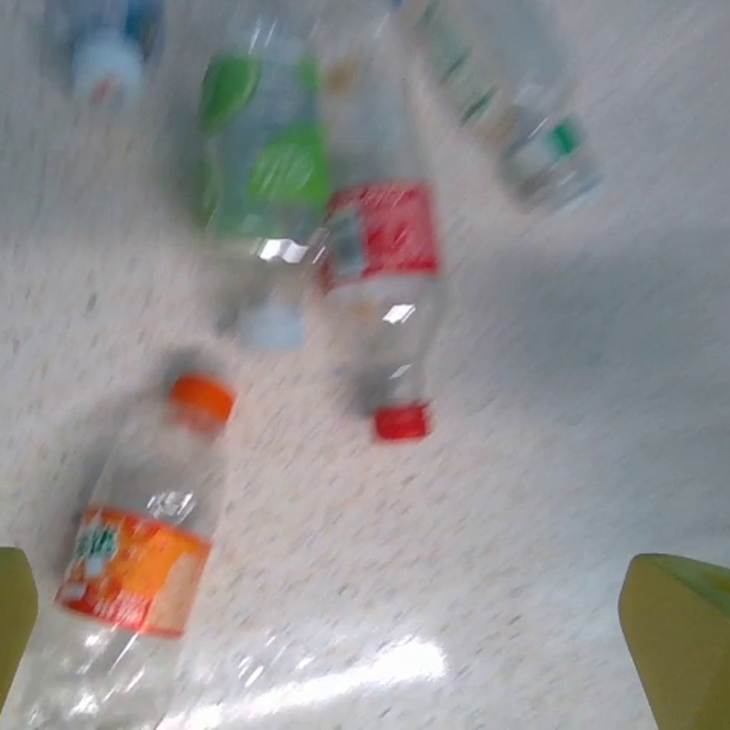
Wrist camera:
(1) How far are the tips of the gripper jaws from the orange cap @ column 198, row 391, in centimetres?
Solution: approx 19.2cm
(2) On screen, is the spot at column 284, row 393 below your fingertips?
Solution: Nope.
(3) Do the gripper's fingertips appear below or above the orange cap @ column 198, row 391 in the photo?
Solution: The gripper's fingertips appear below the orange cap @ column 198, row 391 in the photo.
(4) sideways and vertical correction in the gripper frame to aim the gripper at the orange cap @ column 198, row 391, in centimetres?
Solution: It's 6.0cm to the left and 6.4cm down.
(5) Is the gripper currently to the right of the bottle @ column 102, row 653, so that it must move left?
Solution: Yep
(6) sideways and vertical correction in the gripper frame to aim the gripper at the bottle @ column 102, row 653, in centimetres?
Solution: Go 8.4cm to the left and 12.5cm down.
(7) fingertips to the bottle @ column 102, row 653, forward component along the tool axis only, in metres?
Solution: 0.079m from the fingertips.
